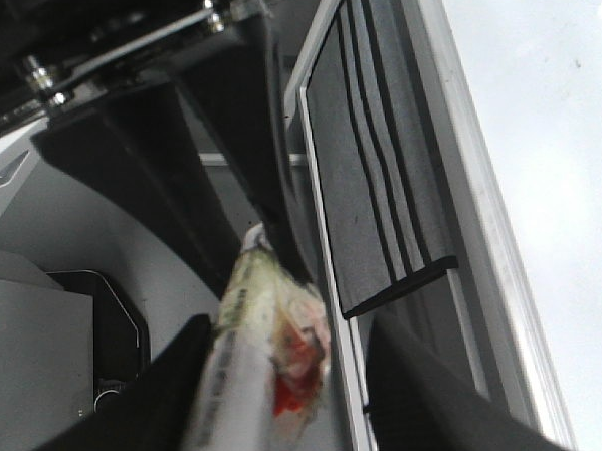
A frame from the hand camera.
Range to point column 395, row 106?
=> Looking through the camera, point column 395, row 106 is about 20.8 inches away.
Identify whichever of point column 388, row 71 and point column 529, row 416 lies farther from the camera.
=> As for point column 388, row 71 and point column 529, row 416, the farther away is point column 388, row 71.
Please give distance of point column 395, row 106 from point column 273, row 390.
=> Point column 273, row 390 lies at a distance from point column 395, row 106 of about 18.9 inches.
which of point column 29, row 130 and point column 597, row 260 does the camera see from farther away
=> Seen from the camera, of point column 29, row 130 and point column 597, row 260 the further one is point column 29, row 130.
